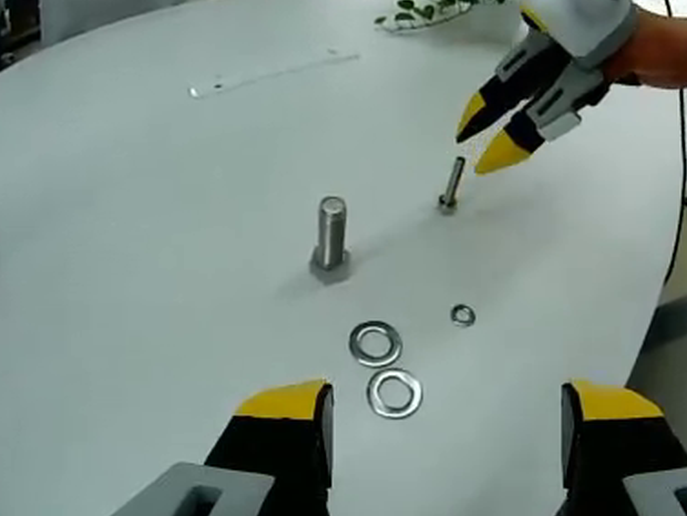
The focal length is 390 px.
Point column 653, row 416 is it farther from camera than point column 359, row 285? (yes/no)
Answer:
no
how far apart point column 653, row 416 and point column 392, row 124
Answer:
I'd say 17.5in.
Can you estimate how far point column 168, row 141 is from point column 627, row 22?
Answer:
~18.3in
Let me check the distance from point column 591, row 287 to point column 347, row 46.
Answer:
About 23.1in, straight-line.
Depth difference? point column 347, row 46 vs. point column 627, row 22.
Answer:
Depth difference is 18.7in.
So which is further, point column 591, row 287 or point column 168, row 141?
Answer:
Point column 168, row 141 is more distant.
